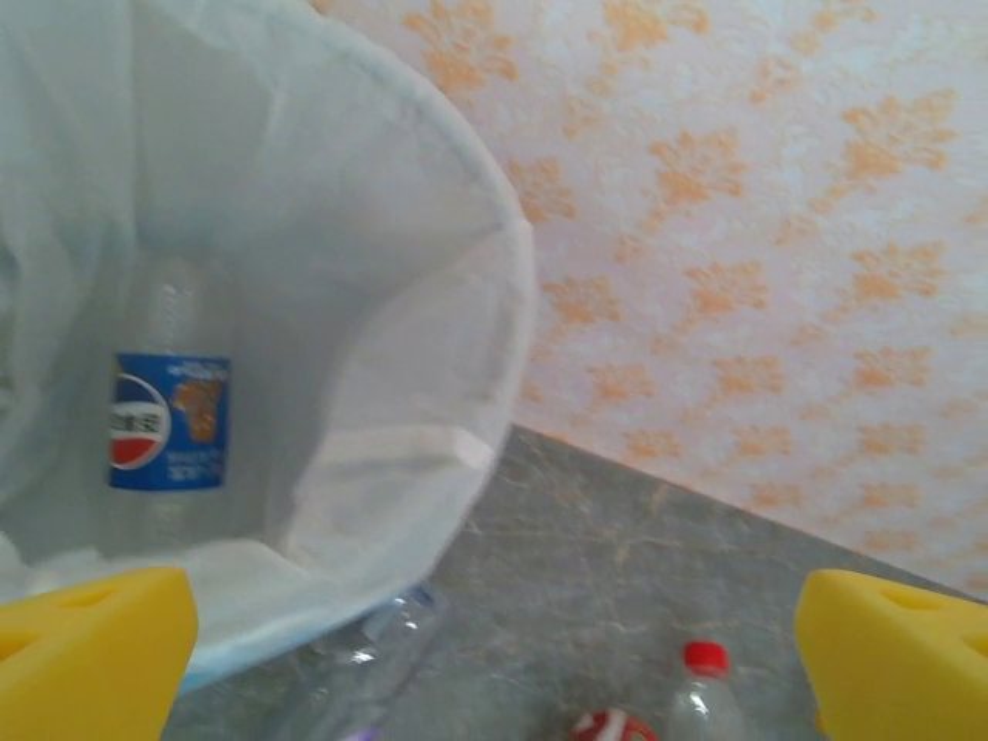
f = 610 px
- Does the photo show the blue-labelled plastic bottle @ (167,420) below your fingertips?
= no
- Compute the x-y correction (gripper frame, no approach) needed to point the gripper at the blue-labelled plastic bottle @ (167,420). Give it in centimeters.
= left by 18.1, down by 9.8
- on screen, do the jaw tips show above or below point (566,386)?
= below
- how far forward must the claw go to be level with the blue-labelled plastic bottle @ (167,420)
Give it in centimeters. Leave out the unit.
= 21.7
